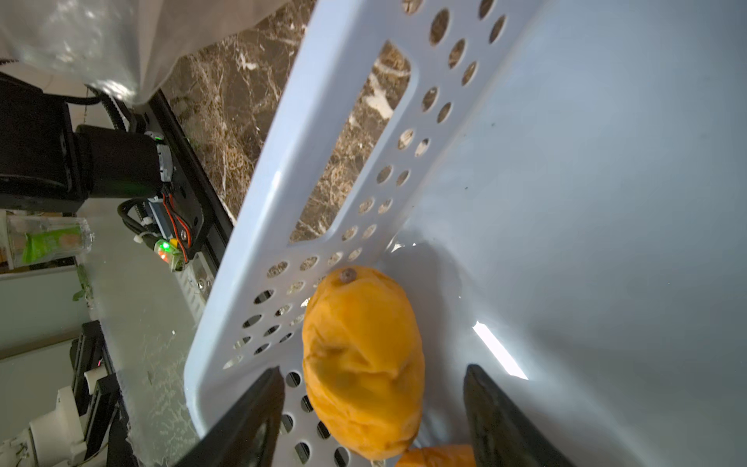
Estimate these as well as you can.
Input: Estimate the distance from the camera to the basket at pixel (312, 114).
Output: The estimated depth of the basket from the camera is 66 millimeters.
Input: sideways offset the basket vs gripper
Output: The lateral shift required before the jaws line up with the basket is 16 millimeters left.
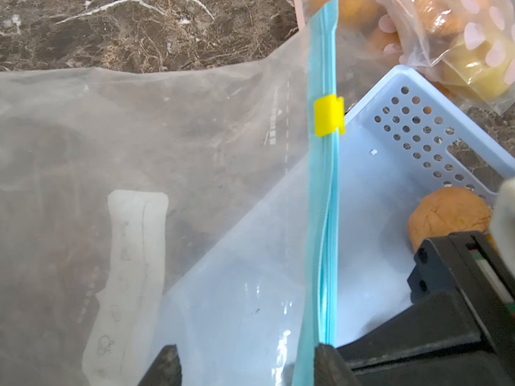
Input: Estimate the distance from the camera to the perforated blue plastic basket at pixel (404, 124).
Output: The estimated depth of the perforated blue plastic basket from the camera is 330 millimeters.
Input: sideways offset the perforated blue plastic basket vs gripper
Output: The lateral shift required before the jaws line up with the perforated blue plastic basket is 176 millimeters right.
